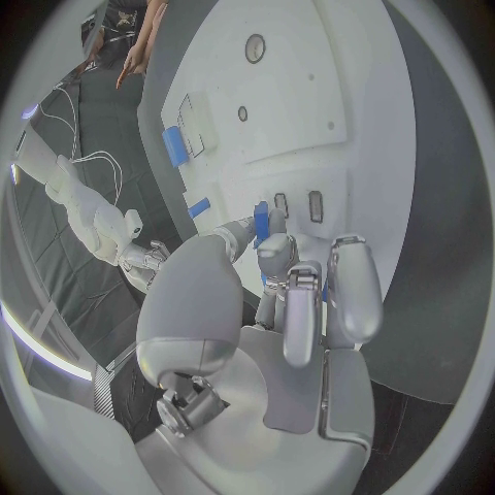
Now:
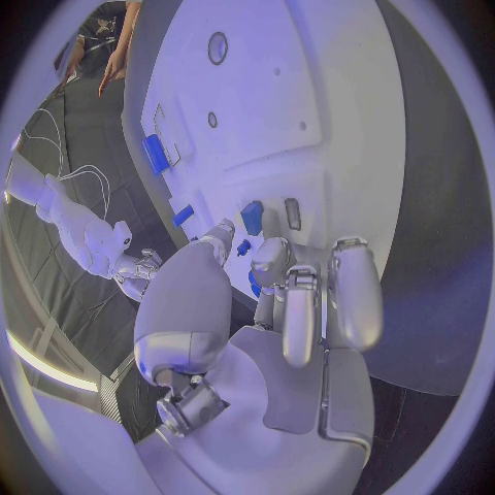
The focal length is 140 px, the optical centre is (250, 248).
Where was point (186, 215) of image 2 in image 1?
[201, 207]
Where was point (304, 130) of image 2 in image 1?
[332, 129]
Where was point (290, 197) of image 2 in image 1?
[314, 190]
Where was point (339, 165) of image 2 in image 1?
[360, 163]
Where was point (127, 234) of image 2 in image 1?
[138, 223]
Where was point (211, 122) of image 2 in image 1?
[241, 116]
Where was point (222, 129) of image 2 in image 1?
[251, 123]
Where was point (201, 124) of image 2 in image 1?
[230, 117]
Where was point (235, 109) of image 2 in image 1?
[267, 105]
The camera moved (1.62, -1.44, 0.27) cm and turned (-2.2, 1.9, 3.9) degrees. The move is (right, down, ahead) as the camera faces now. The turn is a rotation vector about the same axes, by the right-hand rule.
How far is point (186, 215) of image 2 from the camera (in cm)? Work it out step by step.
Same point in image 1: (201, 207)
Lens distortion: too large to triangulate
Estimated depth ≈ 22.3 cm
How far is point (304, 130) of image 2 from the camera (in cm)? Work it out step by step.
Same point in image 1: (332, 129)
Lens distortion: too large to triangulate
Estimated depth ≈ 7.0 cm
